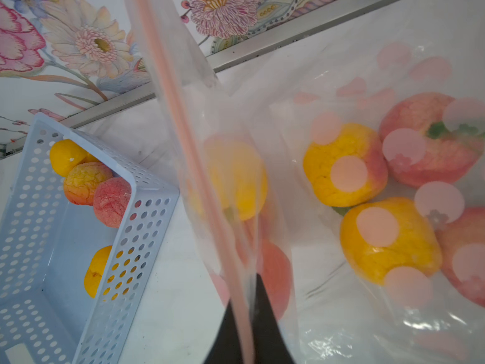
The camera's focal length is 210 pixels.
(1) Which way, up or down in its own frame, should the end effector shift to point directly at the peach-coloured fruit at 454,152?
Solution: up
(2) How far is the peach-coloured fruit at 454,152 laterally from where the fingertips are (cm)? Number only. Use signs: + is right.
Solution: 13.3
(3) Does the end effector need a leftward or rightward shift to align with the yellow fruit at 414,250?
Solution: right
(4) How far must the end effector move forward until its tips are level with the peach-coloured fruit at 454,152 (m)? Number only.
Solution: 0.063
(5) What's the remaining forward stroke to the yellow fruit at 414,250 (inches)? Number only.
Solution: 1.5
